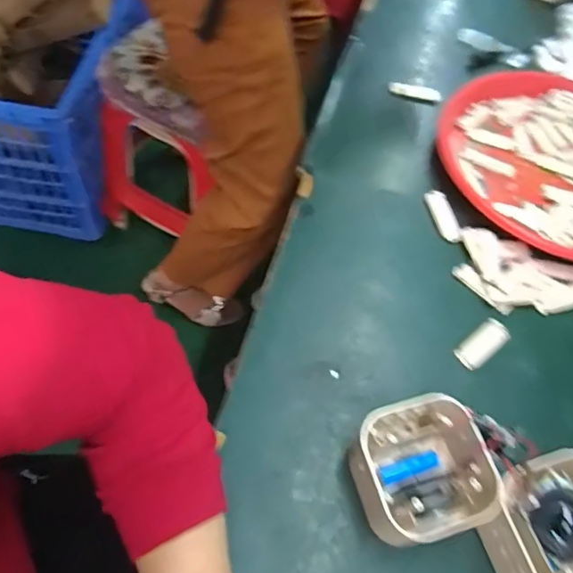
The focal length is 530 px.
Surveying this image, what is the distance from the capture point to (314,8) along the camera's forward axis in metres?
1.007

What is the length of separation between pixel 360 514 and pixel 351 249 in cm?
25.4

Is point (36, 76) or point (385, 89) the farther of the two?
point (36, 76)

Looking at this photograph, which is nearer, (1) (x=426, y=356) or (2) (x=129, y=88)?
(1) (x=426, y=356)

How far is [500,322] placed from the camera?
1.655 feet

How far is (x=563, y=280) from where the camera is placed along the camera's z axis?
531mm

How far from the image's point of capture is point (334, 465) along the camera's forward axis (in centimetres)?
42.9

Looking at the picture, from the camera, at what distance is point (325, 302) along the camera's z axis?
50.6cm

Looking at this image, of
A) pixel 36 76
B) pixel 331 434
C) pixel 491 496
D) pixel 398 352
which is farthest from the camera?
pixel 36 76

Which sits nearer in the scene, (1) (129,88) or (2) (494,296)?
(2) (494,296)

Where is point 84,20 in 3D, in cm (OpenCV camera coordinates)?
(-45.9, -60.5, 117.7)

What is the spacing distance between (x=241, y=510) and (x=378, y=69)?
58.3 centimetres

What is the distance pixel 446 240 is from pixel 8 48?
1.118m

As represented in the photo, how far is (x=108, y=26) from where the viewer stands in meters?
1.174

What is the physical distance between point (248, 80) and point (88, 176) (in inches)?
26.24

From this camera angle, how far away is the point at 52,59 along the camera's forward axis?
4.533 ft

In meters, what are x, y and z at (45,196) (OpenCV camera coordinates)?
(-0.592, -0.222, 1.297)

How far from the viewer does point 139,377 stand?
0.347m

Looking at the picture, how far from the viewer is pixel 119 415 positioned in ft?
1.149

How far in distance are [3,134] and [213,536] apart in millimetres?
1036

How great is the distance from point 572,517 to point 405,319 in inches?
7.97

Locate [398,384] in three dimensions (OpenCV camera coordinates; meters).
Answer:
(0.098, 0.085, 0.463)

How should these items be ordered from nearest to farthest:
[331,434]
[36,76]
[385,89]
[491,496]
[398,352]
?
1. [491,496]
2. [331,434]
3. [398,352]
4. [385,89]
5. [36,76]
